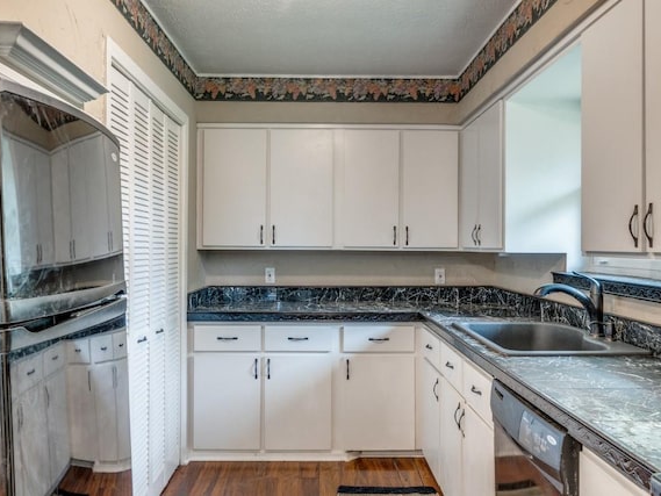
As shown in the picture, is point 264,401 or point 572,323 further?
point 264,401

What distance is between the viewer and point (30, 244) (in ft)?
2.60

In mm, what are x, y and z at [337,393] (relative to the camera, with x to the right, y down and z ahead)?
(43, 895, 2554)

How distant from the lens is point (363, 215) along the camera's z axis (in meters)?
2.85

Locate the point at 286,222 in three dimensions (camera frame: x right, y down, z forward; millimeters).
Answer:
(-301, -175, 2834)

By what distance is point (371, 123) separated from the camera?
2.89 m

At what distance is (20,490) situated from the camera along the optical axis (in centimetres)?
77

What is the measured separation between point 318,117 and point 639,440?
8.40 feet

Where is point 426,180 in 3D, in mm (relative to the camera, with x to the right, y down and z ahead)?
(667, -466, 2859)

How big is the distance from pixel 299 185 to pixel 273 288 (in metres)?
0.79

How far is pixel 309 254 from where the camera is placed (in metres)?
3.12

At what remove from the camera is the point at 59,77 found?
1.22m

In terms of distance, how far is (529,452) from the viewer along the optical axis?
1.18 m

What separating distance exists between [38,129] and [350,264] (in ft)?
7.99

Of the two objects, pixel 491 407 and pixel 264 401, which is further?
pixel 264 401

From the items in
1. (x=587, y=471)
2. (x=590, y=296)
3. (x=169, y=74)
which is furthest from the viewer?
(x=169, y=74)

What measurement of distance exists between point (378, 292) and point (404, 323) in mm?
558

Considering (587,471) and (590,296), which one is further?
(590,296)

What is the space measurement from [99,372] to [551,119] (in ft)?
7.61

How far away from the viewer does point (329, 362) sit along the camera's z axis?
8.36ft

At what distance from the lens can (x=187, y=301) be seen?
2578 mm

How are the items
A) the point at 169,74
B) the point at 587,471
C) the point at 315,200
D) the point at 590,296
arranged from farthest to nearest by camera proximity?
the point at 315,200
the point at 169,74
the point at 590,296
the point at 587,471

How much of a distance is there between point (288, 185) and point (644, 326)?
208cm
